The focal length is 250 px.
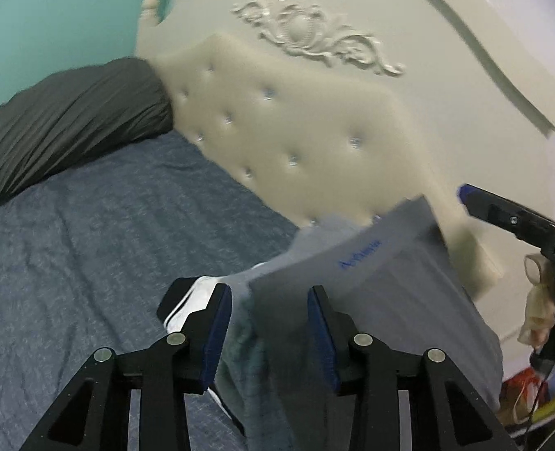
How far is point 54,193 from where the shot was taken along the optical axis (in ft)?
1.47

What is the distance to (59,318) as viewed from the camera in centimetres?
29.5

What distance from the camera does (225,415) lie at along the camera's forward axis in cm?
28.9

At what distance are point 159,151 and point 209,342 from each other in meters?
0.67

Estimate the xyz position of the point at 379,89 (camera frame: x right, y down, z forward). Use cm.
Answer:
(16.0, -20.9, 32.9)

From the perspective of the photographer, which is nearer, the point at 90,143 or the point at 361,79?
the point at 361,79

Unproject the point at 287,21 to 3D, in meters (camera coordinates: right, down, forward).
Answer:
(0.023, -0.376, 0.356)

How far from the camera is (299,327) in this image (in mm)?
162

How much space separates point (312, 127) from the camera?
0.43m

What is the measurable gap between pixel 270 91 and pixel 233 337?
0.44 metres

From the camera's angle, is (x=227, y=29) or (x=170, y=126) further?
(x=170, y=126)

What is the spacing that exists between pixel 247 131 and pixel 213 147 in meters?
0.14

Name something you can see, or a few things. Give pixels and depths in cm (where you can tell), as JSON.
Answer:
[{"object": "grey garment", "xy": [374, 297], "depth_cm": 17.7}, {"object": "cream tufted headboard", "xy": [300, 128], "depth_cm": 44.3}, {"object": "black-and-white garment", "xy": [185, 304], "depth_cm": 28.9}, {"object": "dark grey duvet roll", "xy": [45, 128]}, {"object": "blue-grey bed sheet", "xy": [62, 272], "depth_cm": 35.2}]

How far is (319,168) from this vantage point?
0.46 meters

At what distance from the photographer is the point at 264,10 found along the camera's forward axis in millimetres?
367

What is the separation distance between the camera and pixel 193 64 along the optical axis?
537 millimetres

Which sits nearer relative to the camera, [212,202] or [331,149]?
[331,149]

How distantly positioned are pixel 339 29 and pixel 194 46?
401 mm
